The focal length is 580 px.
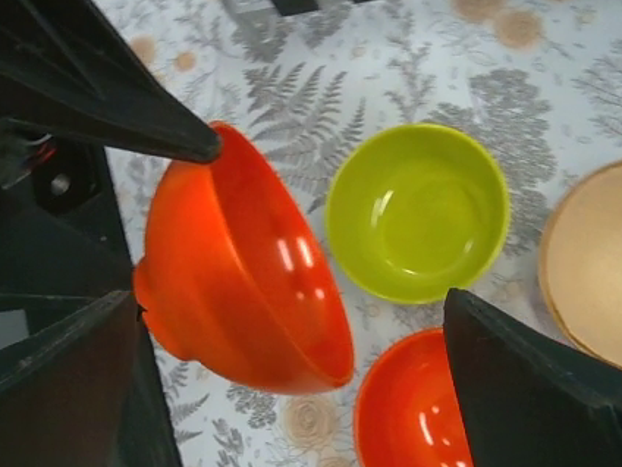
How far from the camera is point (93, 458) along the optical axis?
0.375ft

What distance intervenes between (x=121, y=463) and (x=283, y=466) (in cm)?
13.9

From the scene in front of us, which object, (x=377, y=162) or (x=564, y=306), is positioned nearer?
(x=564, y=306)

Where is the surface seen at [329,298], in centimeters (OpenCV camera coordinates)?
(0.7, 2.7, 24.1)

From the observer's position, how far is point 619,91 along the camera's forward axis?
0.372 m

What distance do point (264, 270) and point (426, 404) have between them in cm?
17.7

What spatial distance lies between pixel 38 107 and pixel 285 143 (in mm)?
307

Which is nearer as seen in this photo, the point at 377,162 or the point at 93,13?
the point at 93,13

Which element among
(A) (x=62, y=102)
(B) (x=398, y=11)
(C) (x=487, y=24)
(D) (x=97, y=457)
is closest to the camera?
(D) (x=97, y=457)

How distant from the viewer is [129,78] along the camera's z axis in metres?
0.186

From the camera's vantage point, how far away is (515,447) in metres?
0.102

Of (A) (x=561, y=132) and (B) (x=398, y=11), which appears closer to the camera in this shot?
(A) (x=561, y=132)

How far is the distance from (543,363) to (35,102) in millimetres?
137

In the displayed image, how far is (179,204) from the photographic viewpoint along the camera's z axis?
7.12 inches

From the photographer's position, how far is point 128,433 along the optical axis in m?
0.449

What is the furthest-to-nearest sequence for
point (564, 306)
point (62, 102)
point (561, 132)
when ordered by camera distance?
point (561, 132) → point (564, 306) → point (62, 102)

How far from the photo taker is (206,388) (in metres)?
0.434

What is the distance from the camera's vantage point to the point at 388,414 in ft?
1.146

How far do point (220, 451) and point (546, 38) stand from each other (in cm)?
37.1

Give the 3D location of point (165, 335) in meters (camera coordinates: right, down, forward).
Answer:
(-0.052, 0.036, 0.205)

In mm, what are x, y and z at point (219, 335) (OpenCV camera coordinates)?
(-29, 32, 180)

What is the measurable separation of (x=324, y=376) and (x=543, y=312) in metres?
0.218

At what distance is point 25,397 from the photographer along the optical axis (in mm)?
87
